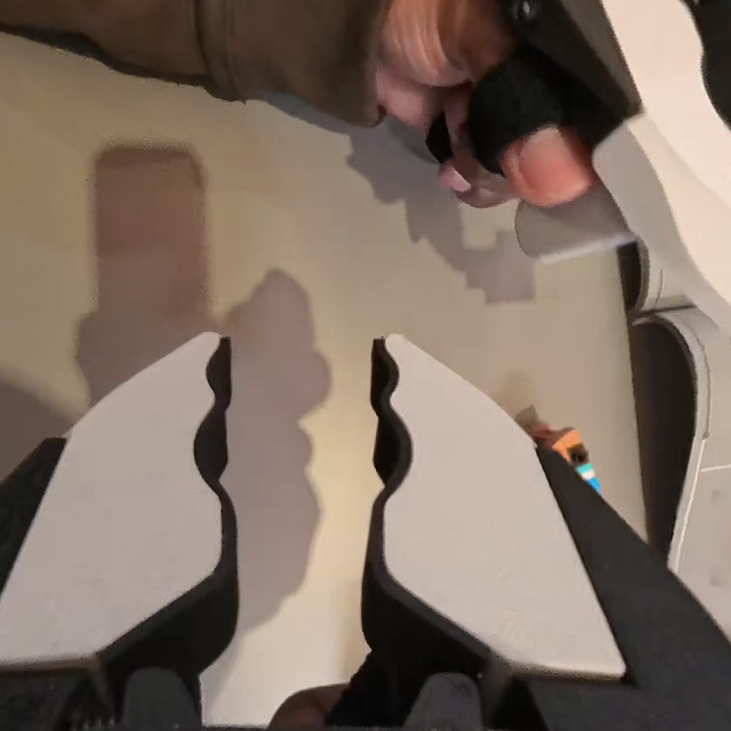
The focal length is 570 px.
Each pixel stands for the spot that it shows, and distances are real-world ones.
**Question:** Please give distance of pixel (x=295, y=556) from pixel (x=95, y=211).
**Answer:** 0.184 m

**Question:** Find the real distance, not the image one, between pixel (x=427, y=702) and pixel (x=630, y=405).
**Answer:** 0.276 m

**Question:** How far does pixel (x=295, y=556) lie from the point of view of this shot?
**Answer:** 0.266 m

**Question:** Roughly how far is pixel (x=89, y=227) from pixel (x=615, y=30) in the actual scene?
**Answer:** 0.210 m

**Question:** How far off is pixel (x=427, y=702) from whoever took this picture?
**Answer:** 0.059 m

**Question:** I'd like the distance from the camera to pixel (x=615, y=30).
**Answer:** 0.139 m

